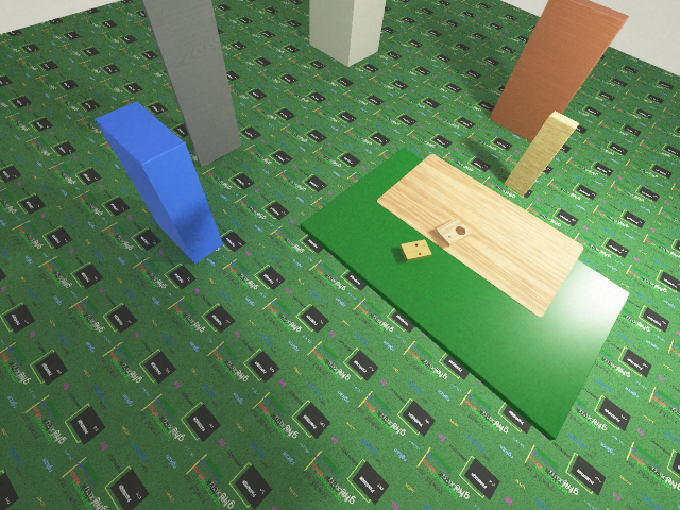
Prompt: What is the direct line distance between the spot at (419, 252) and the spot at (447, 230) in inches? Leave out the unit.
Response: 6

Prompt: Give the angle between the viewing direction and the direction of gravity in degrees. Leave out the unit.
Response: 33

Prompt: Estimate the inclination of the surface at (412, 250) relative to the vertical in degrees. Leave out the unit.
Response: 88

